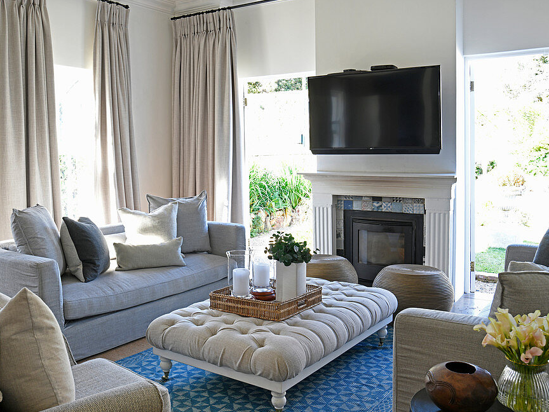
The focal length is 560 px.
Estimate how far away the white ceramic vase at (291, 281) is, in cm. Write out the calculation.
Endpoints: (279, 261), (279, 301)
Actual size ≈ 23.0 cm
Size in the image = 301 - 261 = 40 px
Distance from the camera = focal length × actual size / size in the image = 560 × 23.0 / 40 = 322.0 cm
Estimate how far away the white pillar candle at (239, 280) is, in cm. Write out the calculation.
Endpoints: (241, 267), (241, 297)
Actual size ≈ 17.4 cm
Size in the image = 297 - 267 = 30 px
Distance from the camera = focal length × actual size / size in the image = 560 × 17.4 / 30 = 324.8 cm
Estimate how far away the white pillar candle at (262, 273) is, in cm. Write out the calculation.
Endpoints: (261, 262), (261, 288)
Actual size ≈ 16.0 cm
Size in the image = 288 - 262 = 26 px
Distance from the camera = focal length × actual size / size in the image = 560 × 16.0 / 26 = 344.6 cm
